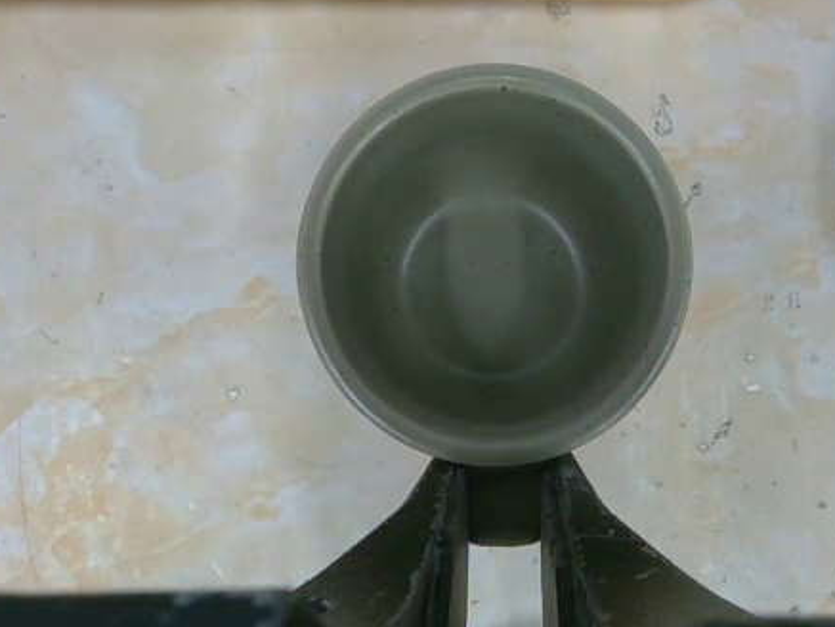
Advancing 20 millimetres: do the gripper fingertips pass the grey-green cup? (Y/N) N
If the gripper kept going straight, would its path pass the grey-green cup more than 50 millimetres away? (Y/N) N
